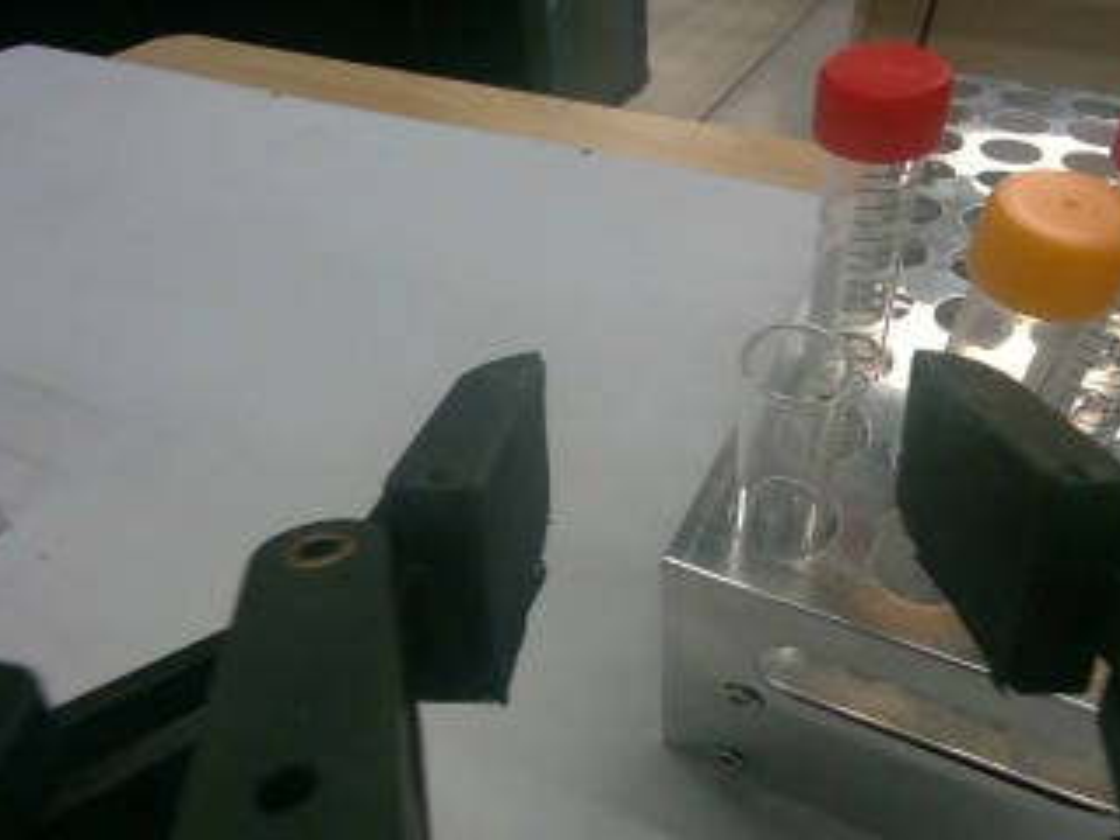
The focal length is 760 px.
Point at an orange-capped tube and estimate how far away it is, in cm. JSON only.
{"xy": [1062, 236], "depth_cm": 9.4}
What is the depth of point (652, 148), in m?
0.438
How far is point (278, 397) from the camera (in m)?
0.258
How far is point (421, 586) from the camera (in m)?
0.077
